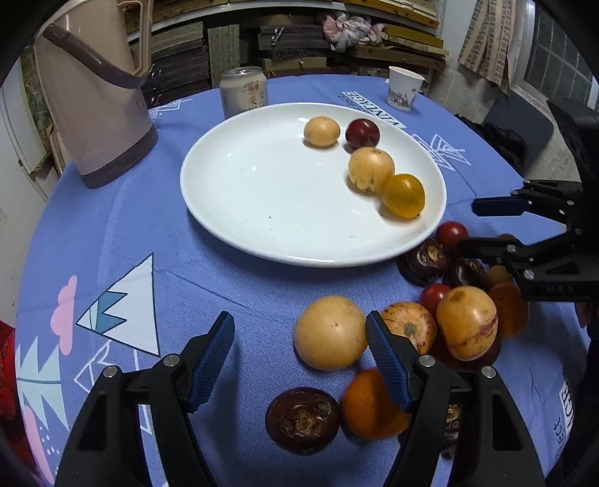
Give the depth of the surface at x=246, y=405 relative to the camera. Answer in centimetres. 12.0cm.
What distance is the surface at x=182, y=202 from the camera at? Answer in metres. 0.211m.
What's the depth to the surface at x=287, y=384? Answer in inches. 5.1in.
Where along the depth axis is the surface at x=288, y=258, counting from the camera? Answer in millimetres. 132mm.
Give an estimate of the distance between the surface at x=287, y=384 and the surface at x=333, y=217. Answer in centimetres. 13.3cm.
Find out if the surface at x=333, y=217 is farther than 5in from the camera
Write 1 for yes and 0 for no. 1
